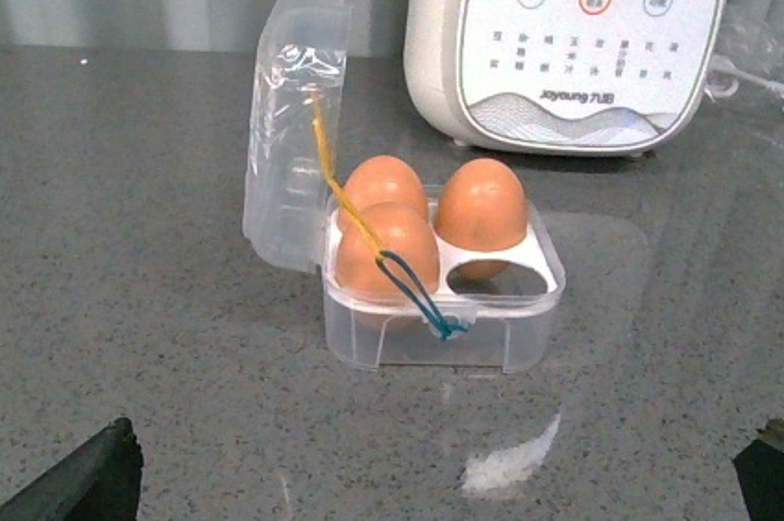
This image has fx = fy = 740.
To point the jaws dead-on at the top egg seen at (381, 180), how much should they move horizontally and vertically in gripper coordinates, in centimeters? Left by 0.5 cm; down by 5.1 cm.
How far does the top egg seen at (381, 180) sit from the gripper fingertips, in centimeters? 23.7 cm.
